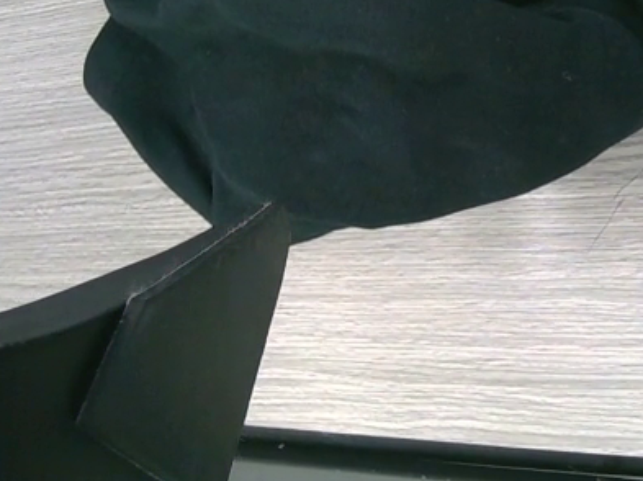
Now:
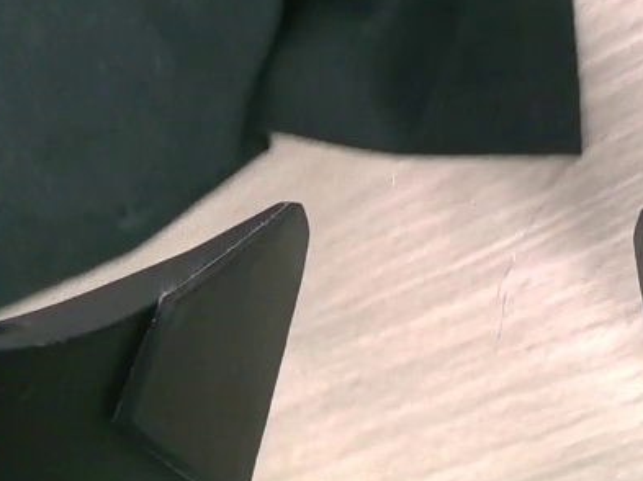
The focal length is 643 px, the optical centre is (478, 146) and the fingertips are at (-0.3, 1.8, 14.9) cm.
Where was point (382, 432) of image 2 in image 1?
[437, 292]
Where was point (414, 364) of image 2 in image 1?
[501, 237]
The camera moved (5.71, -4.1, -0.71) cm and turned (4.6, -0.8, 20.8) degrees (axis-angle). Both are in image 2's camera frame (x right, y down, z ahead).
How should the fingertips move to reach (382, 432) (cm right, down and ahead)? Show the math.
Match in image 1: (437, 292)
Lens distortion: small
Without the rotation = (437, 292) rotated by (-4.6, 0.8, -20.8) degrees = (510, 350)
Disparity in x = 510 − 382 = 128 px
Pixels from centre = 510 − 478 = 32 px
Depth = (focal length × move right − pixels from centre × move ahead) / disparity = (643 × 5.71 − 32 × (-0.71)) / 128 = (3671.53 − (-22.72)) / 128 = 3694.25 / 128 = 28.9 cm
Right of the camera = (x − centre x) × depth / focal length = (382 − 478) × 28.9 / 643 = -4.3 cm
Down from the camera = (y − centre y) × depth / focal length = (432 − 146) × 28.9 / 643 = 12.9 cm
From the fingertips = (right, down, depth) − fingertips = (-4.3, 12.9, 28.9) − (-0.3, 1.8, 14.9) = (-4.0, 11.1, 14.0) cm
Between the fingers? no
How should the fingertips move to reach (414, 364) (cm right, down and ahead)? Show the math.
Match in image 1: (501, 237)
Lens distortion: small
Without the rotation = (501, 237) rotated by (-4.6, 0.8, -20.8) degrees = (551, 273)
Disparity in x = 551 − 414 = 137 px
Pixels from centre = 551 − 478 = 73 px
Depth = (focal length × move right − pixels from centre × move ahead) / disparity = (643 × 5.71 − 73 × (-0.71)) / 137 = (3671.53 − (-51.83)) / 137 = 3723.36 / 137 = 27.2 cm
Right of the camera = (x − centre x) × depth / focal length = (414 − 478) × 27.2 / 643 = -2.7 cm
Down from the camera = (y − centre y) × depth / focal length = (364 − 146) × 27.2 / 643 = 9.2 cm
From the fingertips = (right, down, depth) − fingertips = (-2.7, 9.2, 27.2) − (-0.3, 1.8, 14.9) = (-2.4, 7.4, 12.3) cm
Between the fingers? no
